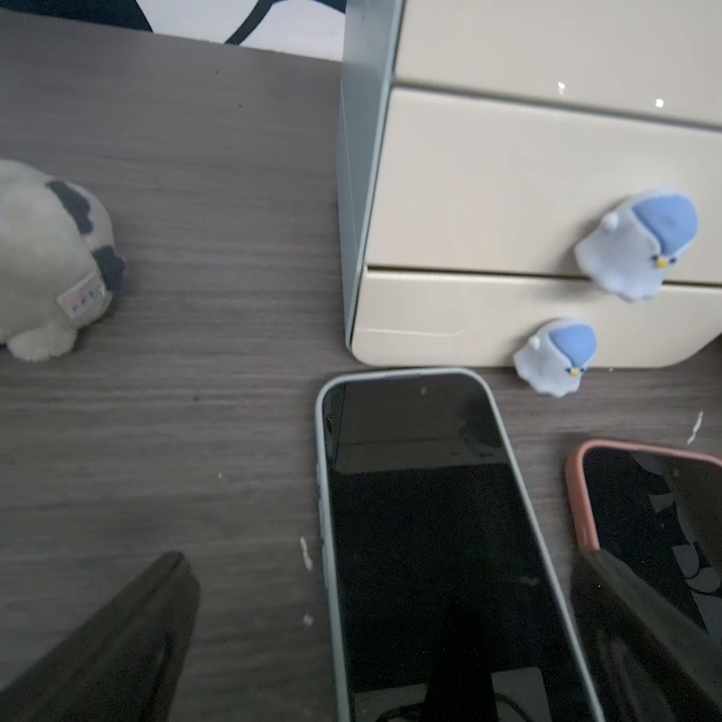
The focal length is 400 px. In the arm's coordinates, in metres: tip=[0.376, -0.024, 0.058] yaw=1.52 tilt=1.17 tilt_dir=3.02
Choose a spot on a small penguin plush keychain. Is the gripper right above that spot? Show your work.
Small penguin plush keychain: pixel (639, 239)
Going straight down, the gripper lands at: (356, 606)
Error right in the picture ≈ 0.073 m
Error up in the picture ≈ 0.078 m
Picture right, in the arm's axes = (cos(yaw), sin(yaw)) = (cos(1.52), sin(1.52)) = (0.051, 0.999)
Picture up, in the arm's axes = (-sin(yaw), cos(yaw)) = (-0.999, 0.051)
Move = error right × picture right + error up × picture up = 0.073 × (0.051, 0.999) + 0.078 × (-0.999, 0.051) = (-0.074, 0.077) m
Target = tip + move = (0.376, -0.024) + (-0.074, 0.077) = (0.302, 0.053) m
Length of the move = √((-0.074)² + 0.077²) = 0.107 m
Lined up (within 0.02 m)? 0.107 ≥ 0.02, so no
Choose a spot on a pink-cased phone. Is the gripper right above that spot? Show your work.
Pink-cased phone: pixel (576, 464)
Going straight down, the gripper lands at: (356, 606)
Error right in the picture ≈ 0.087 m
Error up in the picture ≈ 0.047 m
Picture right, in the arm's axes = (cos(yaw), sin(yaw)) = (cos(1.52), sin(1.52)) = (0.051, 0.999)
Picture up, in the arm's axes = (-sin(yaw), cos(yaw)) = (-0.999, 0.051)
Move = error right × picture right + error up × picture up = 0.087 × (0.051, 0.999) + 0.047 × (-0.999, 0.051) = (-0.043, 0.089) m
Target = tip + move = (0.376, -0.024) + (-0.043, 0.089) = (0.333, 0.065) m
Length of the move = √((-0.043)² + 0.089²) = 0.099 m
Lined up (within 0.02 m)? 0.099 ≥ 0.02, so no
